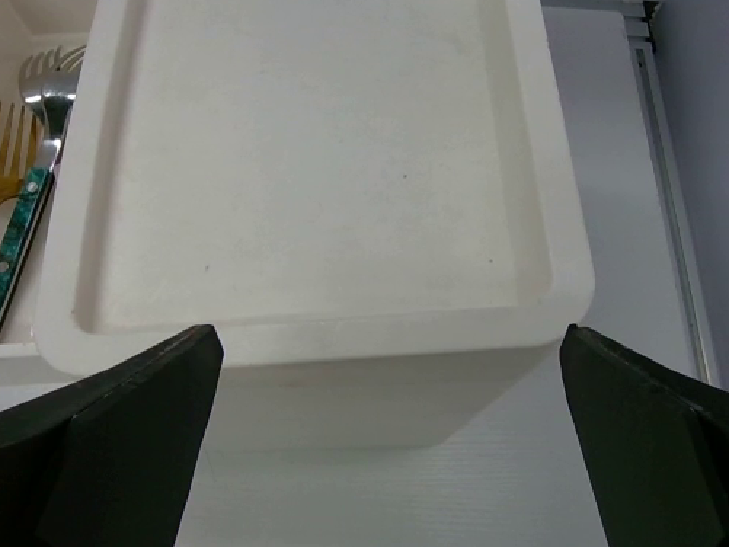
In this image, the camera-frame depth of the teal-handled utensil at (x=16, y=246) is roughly 29.8 cm.
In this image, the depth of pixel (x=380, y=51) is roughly 26.5 cm.
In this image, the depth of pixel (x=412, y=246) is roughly 22.7 cm.
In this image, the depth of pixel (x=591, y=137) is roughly 54.1 cm.
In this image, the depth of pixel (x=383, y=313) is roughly 21.6 cm.
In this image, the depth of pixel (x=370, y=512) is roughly 41.2 cm.
